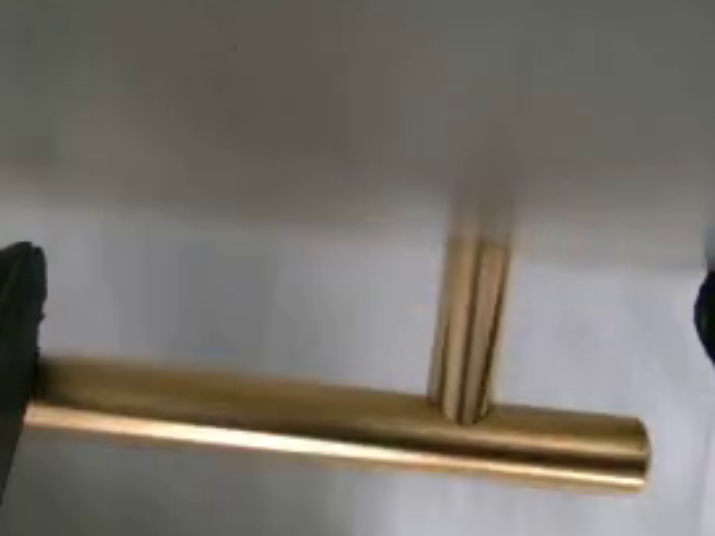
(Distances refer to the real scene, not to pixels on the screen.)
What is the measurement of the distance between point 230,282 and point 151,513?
0.159 meters

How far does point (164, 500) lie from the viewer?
0.529m

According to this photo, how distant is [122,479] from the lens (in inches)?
20.74

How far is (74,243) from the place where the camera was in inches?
19.51

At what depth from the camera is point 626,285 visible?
0.516 meters

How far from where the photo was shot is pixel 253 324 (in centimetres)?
50.7

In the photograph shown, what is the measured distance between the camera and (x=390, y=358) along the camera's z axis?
1.688ft

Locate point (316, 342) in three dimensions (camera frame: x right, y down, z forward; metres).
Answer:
(-0.025, 0.045, 0.511)

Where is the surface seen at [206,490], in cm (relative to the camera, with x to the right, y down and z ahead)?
(-9.4, 13.8, 52.6)

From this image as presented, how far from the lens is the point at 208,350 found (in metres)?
0.508

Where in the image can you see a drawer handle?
[164,405]

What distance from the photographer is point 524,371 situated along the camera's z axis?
20.48 inches

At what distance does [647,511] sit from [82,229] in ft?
1.262
